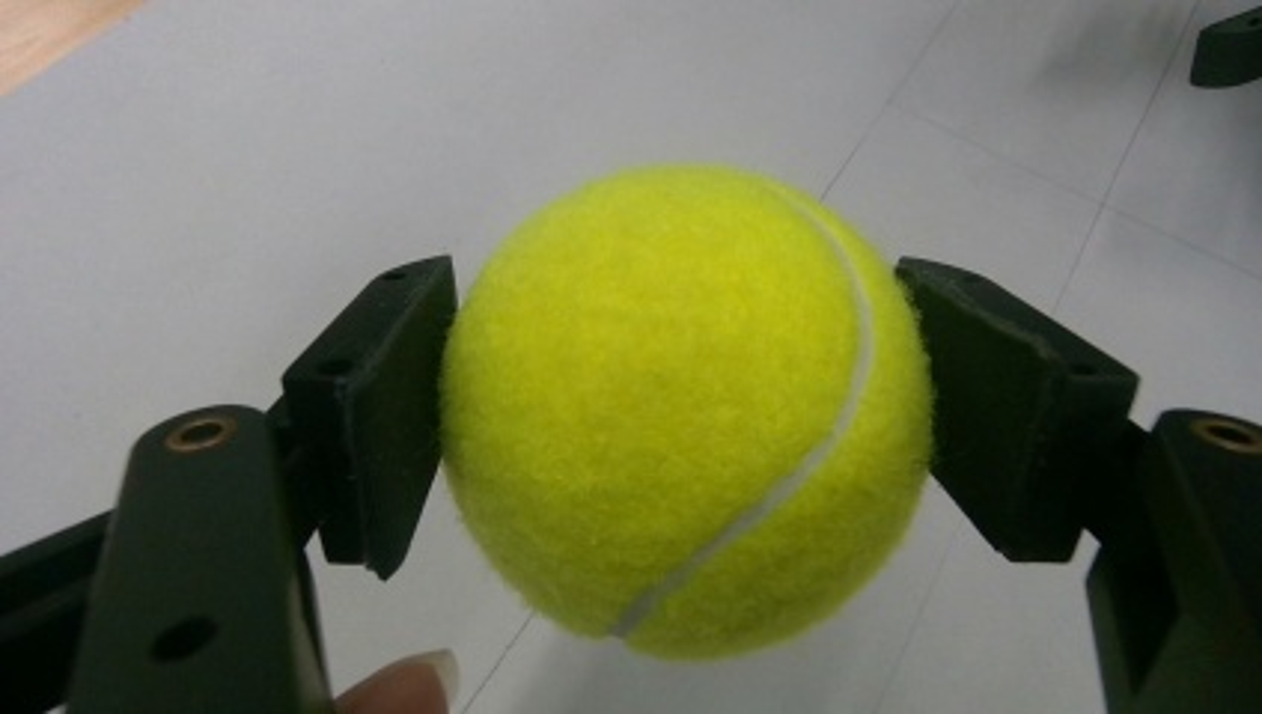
- What's the distance to the yellow-green tennis ball located at [686, 370] from the camera position? Measure in mm.
- The depth is 78 millimetres.
- How wide must the gripper open to fit around the yellow-green tennis ball located at [686, 370]? Measure in mm.
- Maybe 68 millimetres.
